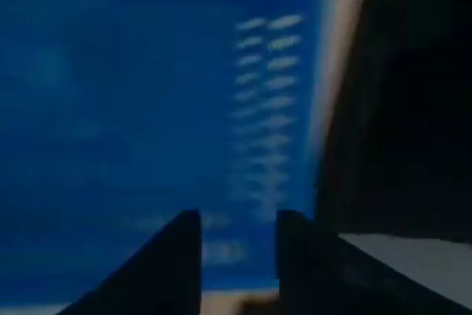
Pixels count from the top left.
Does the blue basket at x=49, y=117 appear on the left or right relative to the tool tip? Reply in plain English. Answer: In this image, the blue basket at x=49, y=117 sits on the gripper's left.
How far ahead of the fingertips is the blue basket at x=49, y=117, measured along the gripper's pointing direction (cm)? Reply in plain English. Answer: The along-axis distance from the fingertips to the blue basket at x=49, y=117 works out to 8.7 cm.
